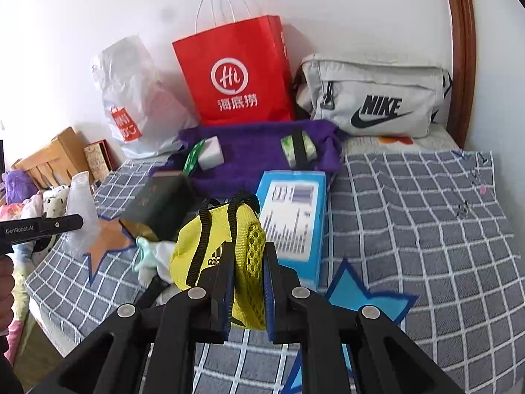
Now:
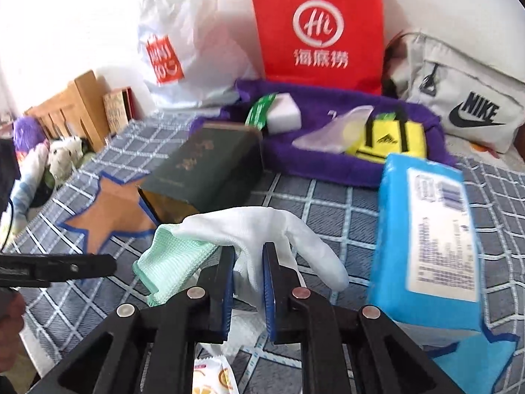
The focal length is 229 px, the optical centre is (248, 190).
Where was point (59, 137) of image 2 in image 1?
[49, 187]
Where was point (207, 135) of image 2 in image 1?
[154, 181]
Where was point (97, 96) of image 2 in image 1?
[78, 149]
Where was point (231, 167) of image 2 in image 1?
[167, 200]
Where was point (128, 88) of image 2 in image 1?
[104, 141]
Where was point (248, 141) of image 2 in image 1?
[176, 183]
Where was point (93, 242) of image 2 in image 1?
[95, 259]
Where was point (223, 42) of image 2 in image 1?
[165, 104]
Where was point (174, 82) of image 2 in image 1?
[136, 140]
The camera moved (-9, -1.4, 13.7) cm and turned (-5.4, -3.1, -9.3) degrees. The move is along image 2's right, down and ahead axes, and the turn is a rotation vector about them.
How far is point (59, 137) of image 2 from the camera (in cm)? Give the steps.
Same point in image 1: (49, 187)
Lens distortion: too large to triangulate
Depth ≈ 108.1 cm
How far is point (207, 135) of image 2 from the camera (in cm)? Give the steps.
Same point in image 1: (154, 181)
Lens distortion: too large to triangulate
Depth ≈ 24.1 cm
